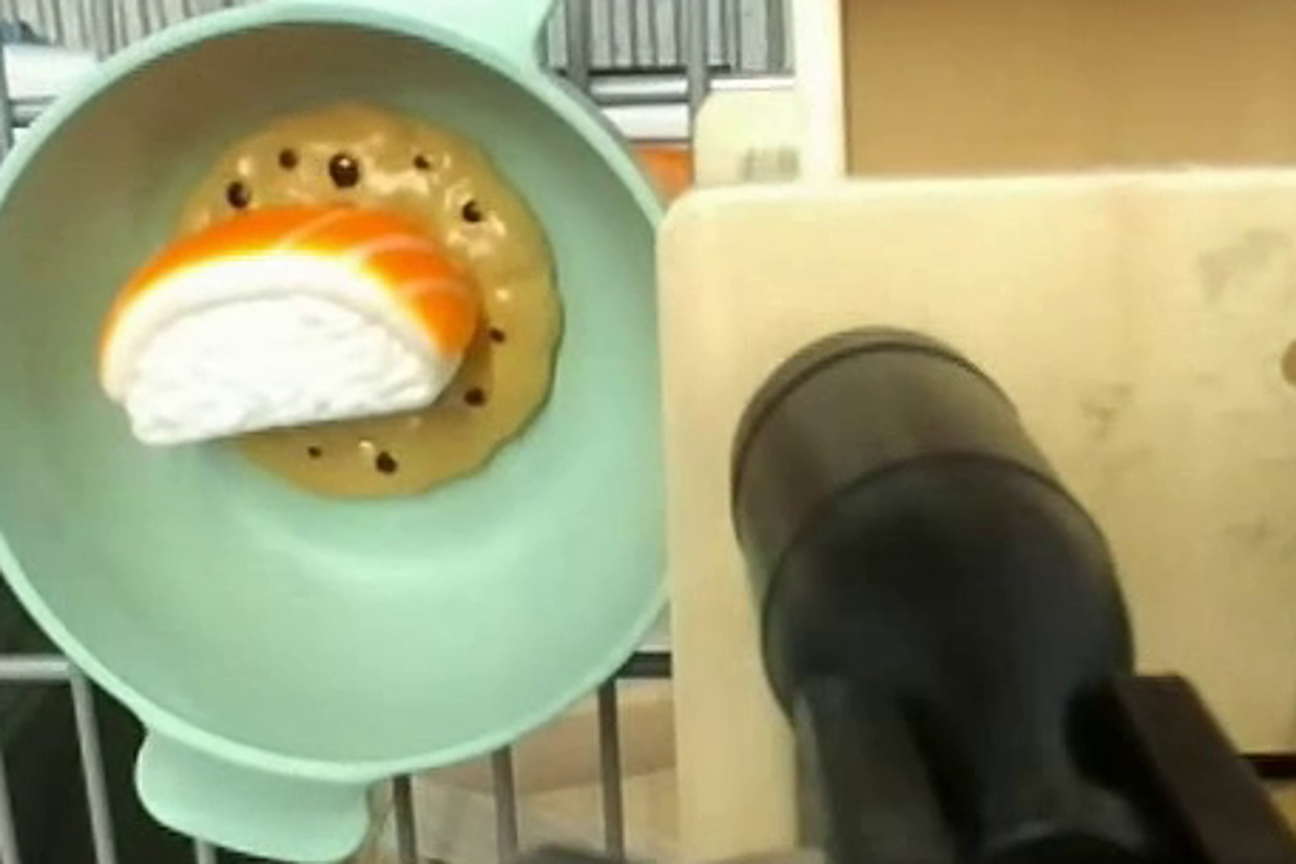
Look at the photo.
Input: how long is the thing, the orange-and-white chunk
Output: 6cm
Input: Estimate the orange-and-white chunk's real width, not how big it looks in the image.
Output: 3cm
Input: Estimate how far from the lens the orange-and-white chunk is.
Output: 31cm
